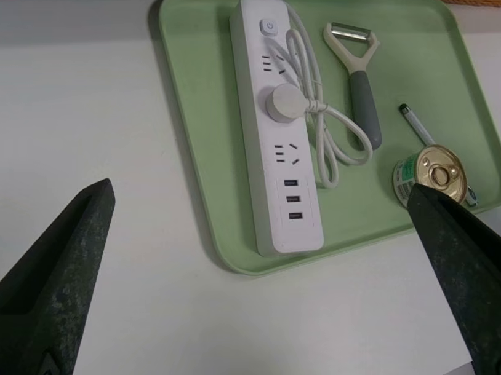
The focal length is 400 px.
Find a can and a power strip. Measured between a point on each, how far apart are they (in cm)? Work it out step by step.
Can: at (433, 169), depth ≈ 38.6 cm
Power strip: at (288, 225), depth ≈ 32.0 cm
Offset in the image plane ≈ 16.1 cm
Depth offset = 38.6 − 32.0 = 6.6 cm
Straight-line distance = √(offset in the image plane² + depth offset²) = √(16.1² + 6.6²) = 17.4 cm
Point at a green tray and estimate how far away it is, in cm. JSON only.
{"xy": [422, 75], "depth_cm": 46.2}
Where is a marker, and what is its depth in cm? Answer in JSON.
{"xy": [408, 114], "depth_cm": 43.1}
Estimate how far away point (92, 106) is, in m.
0.319
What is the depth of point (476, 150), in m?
0.465
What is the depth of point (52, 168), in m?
0.298
